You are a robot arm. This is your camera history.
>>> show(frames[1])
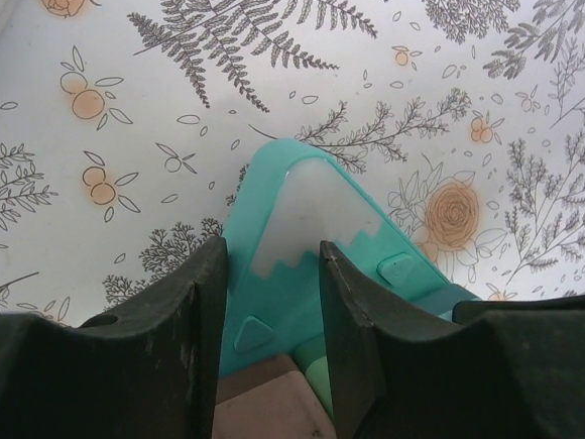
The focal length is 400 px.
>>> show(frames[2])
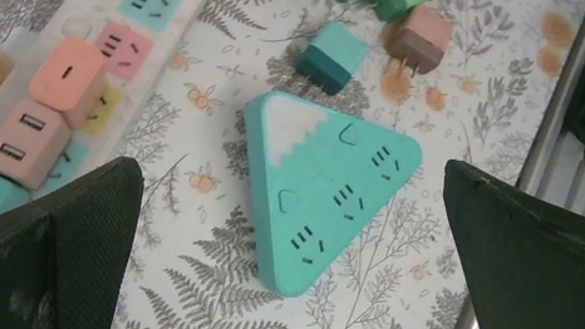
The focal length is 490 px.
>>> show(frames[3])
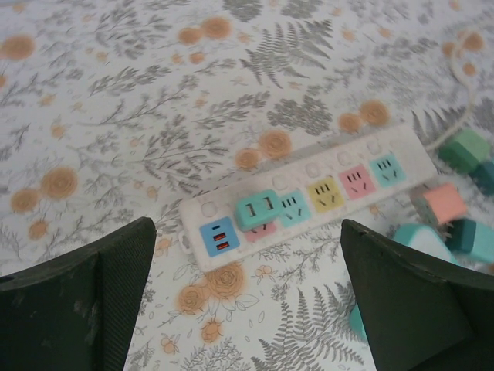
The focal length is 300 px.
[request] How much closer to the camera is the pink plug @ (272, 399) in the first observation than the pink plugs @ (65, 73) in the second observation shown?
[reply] 14.1 centimeters
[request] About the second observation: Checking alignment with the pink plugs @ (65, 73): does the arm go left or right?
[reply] Left
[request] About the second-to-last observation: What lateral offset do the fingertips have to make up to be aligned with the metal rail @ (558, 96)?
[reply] Right: 25.8 centimeters
